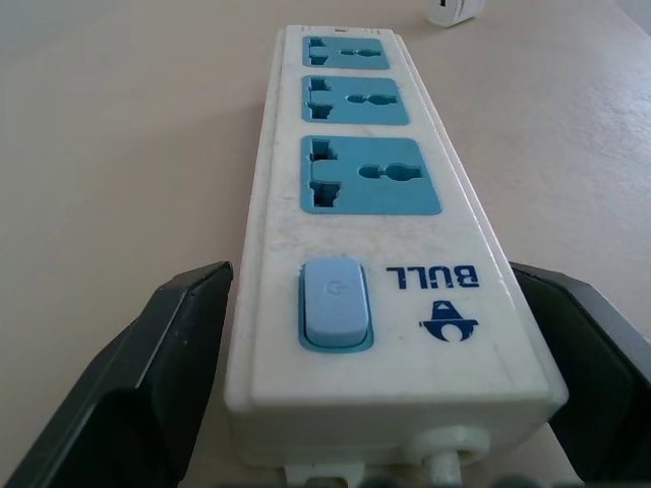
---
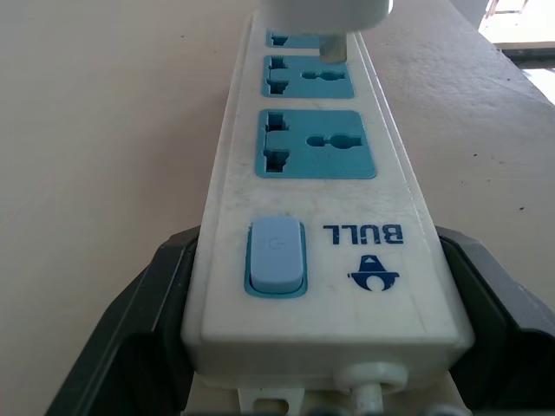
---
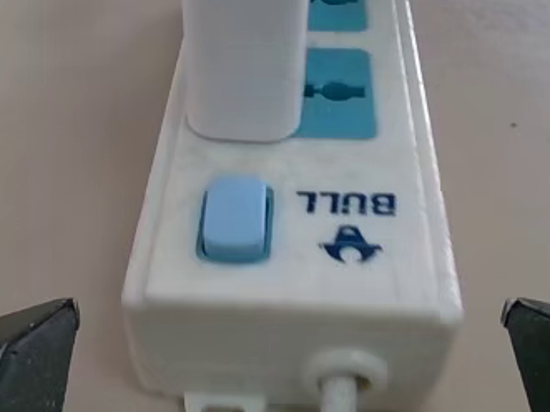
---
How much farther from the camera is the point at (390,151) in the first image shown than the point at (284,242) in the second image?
34 millimetres
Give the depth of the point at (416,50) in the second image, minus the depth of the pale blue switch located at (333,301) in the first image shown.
141 millimetres
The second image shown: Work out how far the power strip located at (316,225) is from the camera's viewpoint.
78 millimetres
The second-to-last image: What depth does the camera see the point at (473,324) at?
66 millimetres
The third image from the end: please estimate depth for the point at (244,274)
78 millimetres
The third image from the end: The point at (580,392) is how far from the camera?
71 millimetres
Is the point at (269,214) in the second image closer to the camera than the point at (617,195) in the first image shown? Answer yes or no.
Yes
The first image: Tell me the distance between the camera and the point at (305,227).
87 millimetres
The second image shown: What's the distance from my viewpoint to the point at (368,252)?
73 millimetres
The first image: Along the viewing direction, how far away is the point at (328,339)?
66 millimetres
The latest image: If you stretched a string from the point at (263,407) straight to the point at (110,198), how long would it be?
72 millimetres
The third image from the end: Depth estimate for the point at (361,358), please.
66 millimetres
